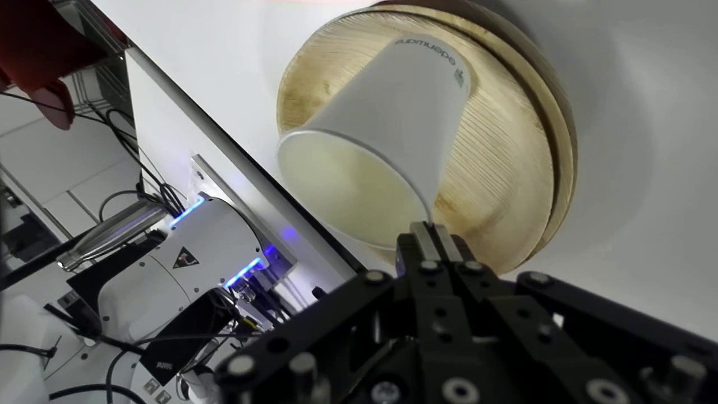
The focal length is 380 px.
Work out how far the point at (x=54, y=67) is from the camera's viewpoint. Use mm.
1211 millimetres.
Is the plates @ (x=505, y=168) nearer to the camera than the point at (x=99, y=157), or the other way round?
It's the plates @ (x=505, y=168).
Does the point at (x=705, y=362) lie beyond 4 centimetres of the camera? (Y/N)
Y
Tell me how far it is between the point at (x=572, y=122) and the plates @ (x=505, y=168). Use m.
Roughly 0.062 metres in a straight line.
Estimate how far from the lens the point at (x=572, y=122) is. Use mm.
Close to 235 millimetres.
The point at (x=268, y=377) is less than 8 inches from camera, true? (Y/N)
Y
